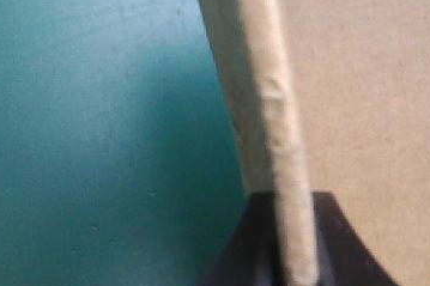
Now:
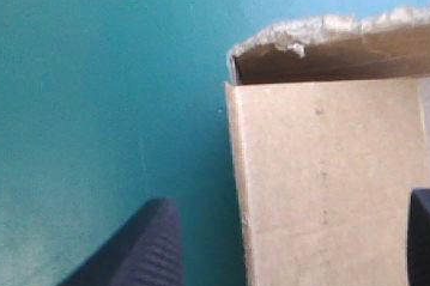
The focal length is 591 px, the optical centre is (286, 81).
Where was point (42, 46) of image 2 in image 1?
out of view
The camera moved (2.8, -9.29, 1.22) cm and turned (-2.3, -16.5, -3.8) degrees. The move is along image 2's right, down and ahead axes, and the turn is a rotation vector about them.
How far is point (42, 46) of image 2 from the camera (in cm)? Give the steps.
Same point in image 1: out of view, so can't triangulate
Depth by eye ≈ 30.3 cm
